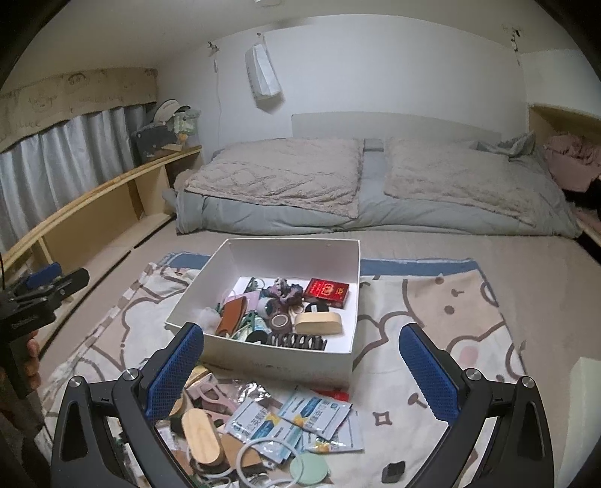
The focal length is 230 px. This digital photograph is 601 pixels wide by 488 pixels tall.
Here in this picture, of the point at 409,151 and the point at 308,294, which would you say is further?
the point at 409,151

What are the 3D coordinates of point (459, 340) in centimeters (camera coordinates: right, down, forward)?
(30.0, 15.7, 34.8)

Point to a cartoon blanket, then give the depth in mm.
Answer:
[432,315], 416 mm

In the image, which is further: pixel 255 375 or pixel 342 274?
pixel 342 274

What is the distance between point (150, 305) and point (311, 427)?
499 millimetres

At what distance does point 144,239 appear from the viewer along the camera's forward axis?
0.858 metres

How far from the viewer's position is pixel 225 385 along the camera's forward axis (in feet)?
1.105

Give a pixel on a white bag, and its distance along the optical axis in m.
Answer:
(263, 71), 0.812 m

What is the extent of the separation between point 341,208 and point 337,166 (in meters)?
0.184

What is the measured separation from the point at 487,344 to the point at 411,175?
63.4cm

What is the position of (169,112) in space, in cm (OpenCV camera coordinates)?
(-68.2, -74.8, 86.7)

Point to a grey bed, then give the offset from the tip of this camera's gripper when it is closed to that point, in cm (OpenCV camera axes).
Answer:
[376, 188], offset (27.5, -29.8, 68.3)

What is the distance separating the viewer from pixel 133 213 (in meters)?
0.998

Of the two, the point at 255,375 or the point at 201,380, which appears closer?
the point at 201,380

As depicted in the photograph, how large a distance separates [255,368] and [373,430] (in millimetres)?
208

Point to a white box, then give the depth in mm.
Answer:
[286,259], 528 mm

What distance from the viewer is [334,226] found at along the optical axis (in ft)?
2.602

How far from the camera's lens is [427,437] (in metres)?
0.218

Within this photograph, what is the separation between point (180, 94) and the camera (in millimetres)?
986

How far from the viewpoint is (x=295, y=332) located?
0.422 meters

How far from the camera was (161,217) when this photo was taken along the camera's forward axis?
0.987 metres
